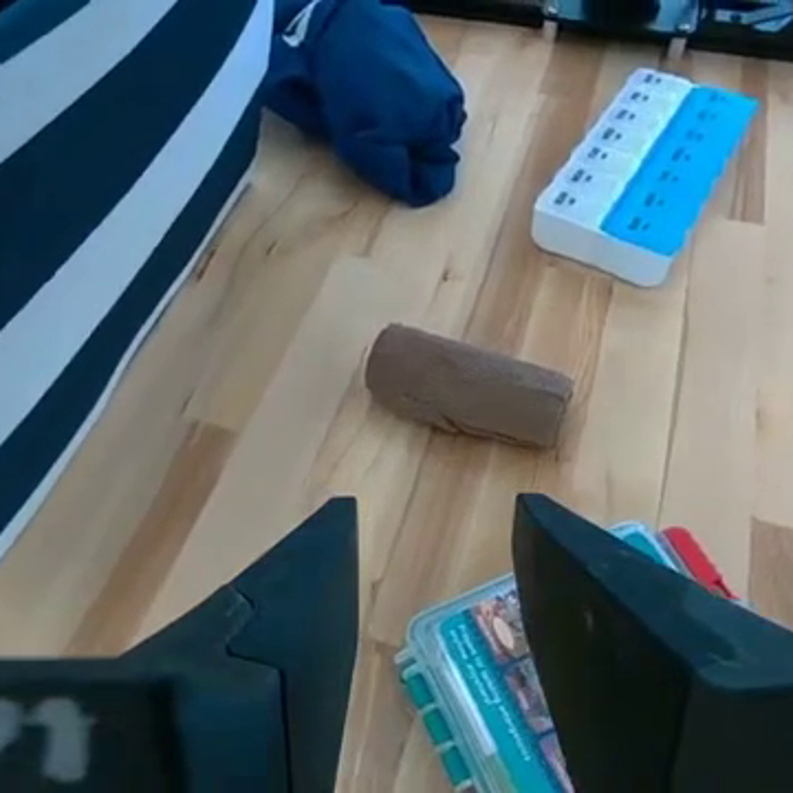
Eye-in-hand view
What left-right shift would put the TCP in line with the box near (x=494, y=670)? right 1.3 inches
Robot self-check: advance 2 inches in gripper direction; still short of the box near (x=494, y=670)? yes
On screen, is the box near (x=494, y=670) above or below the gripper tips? below
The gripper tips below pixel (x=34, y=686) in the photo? no
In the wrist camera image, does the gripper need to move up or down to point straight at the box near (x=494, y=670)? down
